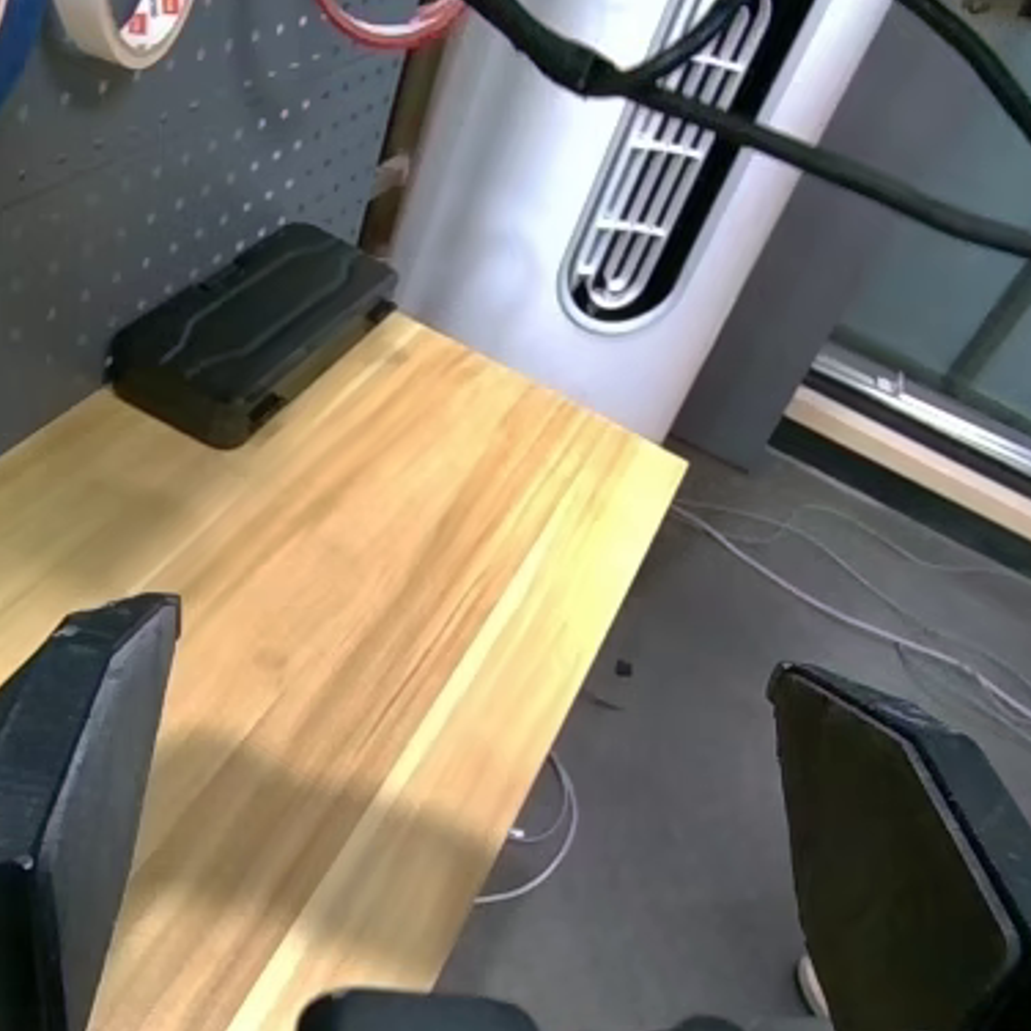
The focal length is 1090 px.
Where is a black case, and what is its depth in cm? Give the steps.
Pixel: (245, 335)
Edge pixels: (205, 277), (304, 388)
Apparent span = sqrt((304 - 205)**2 + (388 - 277)**2) = 149 px
Real span ~ 8.3 cm
Distance = focal length * real span / apparent span = 1090 * 8.3 / 149 = 60.7 cm
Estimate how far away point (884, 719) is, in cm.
10.4
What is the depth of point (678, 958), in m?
1.127
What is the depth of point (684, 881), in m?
1.198
